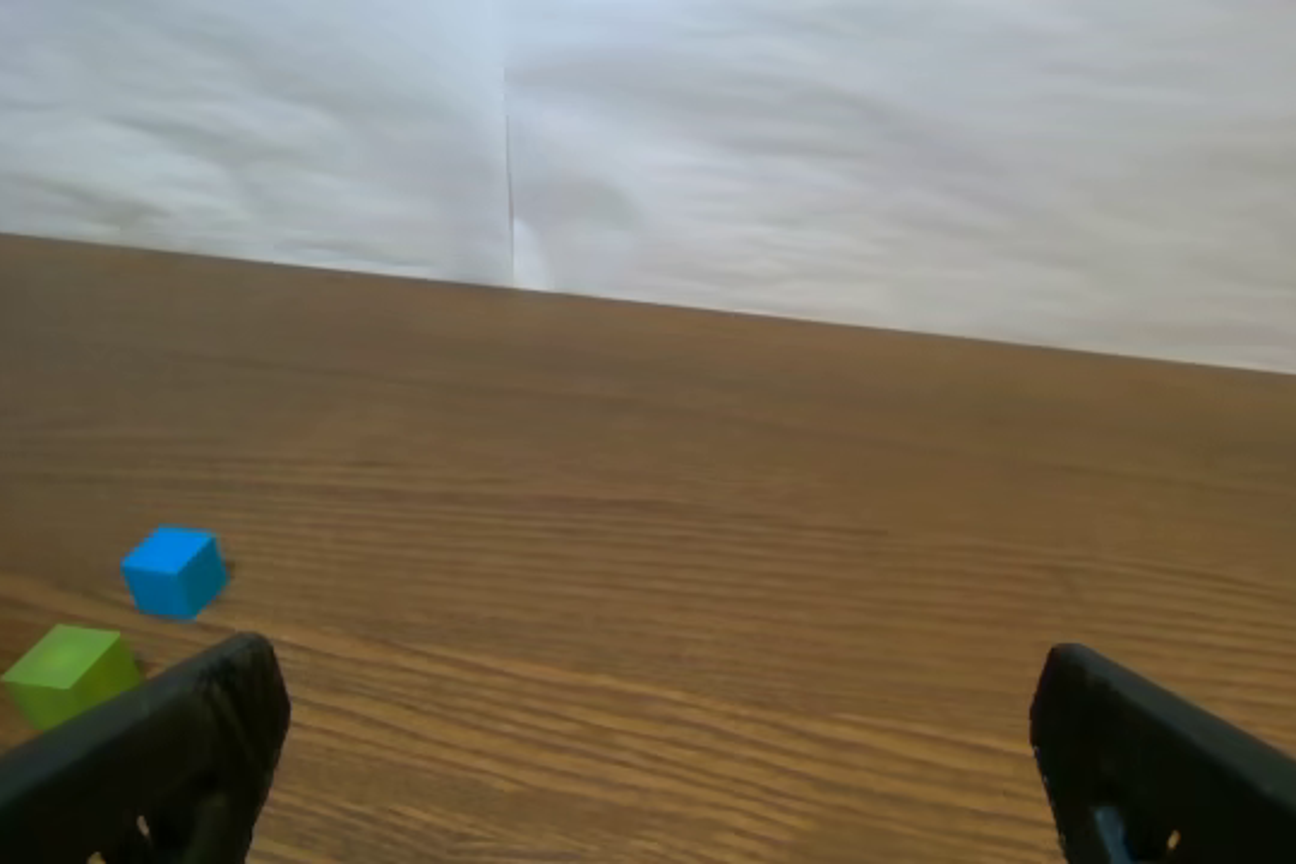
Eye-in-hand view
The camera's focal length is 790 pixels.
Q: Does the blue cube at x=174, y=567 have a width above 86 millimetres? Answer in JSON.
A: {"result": false}
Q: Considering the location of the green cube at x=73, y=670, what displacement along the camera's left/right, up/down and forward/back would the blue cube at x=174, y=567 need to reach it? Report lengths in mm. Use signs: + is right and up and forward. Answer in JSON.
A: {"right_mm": -4, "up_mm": -28, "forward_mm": -51}
